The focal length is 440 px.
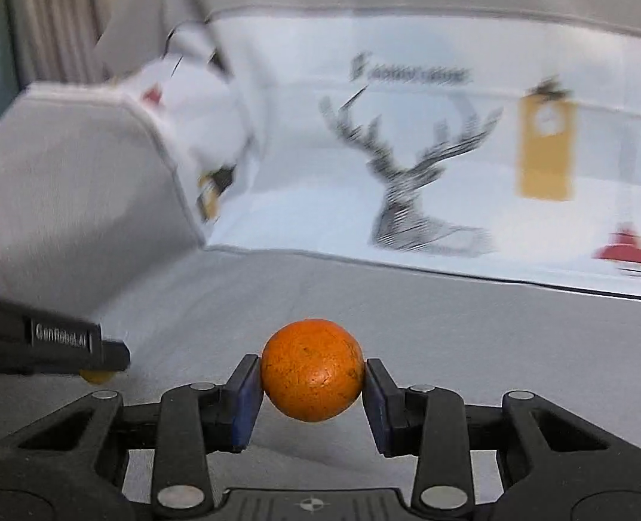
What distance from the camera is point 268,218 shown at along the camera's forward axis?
1.657ft

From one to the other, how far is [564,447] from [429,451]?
30 mm

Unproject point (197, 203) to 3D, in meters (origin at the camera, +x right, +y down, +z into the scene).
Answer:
(-0.131, -0.061, 0.460)

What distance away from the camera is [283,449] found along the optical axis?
0.897 feet

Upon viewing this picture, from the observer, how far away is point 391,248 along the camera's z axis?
44.9 centimetres

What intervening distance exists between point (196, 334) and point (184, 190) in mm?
154

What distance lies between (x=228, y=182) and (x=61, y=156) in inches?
8.55

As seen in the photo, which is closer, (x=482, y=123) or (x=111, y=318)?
(x=111, y=318)

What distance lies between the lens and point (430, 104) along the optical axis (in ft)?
1.546

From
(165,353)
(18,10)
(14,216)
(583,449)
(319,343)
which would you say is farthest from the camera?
(18,10)

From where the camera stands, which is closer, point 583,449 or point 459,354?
point 583,449

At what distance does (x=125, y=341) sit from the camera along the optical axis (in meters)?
0.359

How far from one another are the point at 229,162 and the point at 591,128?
1.362 feet

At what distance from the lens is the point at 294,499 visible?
0.058 meters

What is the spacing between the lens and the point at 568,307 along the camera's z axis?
0.353m

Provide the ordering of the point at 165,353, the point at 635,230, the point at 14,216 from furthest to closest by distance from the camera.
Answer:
the point at 635,230
the point at 165,353
the point at 14,216

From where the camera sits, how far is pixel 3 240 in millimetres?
257

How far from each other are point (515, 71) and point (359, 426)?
397 mm

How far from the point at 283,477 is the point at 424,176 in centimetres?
35.6

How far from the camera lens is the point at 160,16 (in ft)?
1.849

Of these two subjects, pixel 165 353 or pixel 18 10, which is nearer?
pixel 165 353

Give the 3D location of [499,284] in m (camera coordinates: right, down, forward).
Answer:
(0.165, 0.022, 0.388)

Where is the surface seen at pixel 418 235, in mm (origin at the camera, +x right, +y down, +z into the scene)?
(103, -26, 462)
